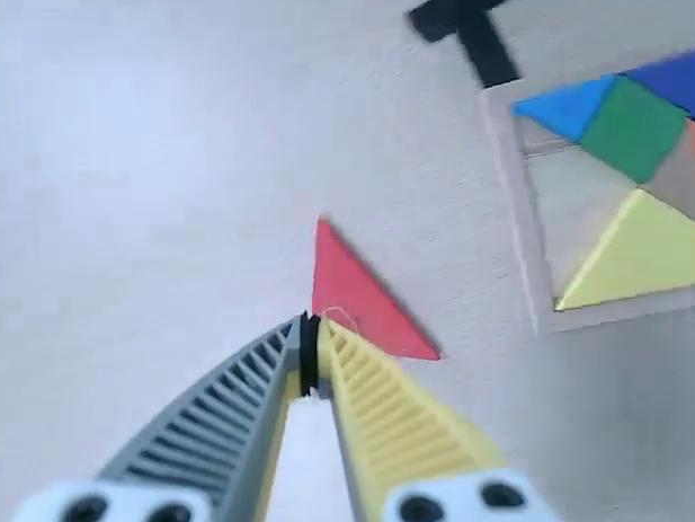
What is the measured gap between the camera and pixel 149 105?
0.252 meters

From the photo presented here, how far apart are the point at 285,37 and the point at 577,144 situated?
0.144 m

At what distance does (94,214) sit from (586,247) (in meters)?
0.246

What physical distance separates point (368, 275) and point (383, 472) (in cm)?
17.5

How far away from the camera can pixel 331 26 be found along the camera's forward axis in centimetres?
23.8

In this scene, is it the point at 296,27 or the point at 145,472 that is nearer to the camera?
the point at 145,472

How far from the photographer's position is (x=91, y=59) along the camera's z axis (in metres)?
0.251

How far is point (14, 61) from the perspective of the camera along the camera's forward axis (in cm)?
25.6

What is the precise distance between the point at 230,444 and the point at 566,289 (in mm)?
208

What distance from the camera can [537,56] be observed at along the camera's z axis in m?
0.233

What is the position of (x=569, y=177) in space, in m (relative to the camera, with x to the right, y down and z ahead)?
(0.103, -0.039, 0.240)

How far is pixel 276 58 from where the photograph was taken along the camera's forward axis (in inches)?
9.53

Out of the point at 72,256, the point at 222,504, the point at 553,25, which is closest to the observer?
the point at 222,504

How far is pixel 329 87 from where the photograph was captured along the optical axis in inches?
9.55

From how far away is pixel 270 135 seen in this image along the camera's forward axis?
0.249m

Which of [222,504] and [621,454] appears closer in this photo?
[222,504]

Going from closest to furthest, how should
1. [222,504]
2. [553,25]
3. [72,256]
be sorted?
1. [222,504]
2. [553,25]
3. [72,256]

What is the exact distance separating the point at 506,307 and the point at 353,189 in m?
0.095

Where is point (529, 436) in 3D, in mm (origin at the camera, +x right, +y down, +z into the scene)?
(93, 90, 267)

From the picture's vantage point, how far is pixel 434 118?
0.242 m

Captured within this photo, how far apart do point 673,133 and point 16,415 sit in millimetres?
366

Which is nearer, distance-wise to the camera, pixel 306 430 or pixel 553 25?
pixel 553 25

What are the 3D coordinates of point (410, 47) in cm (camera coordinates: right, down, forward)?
(2.9, -9.8, 23.7)
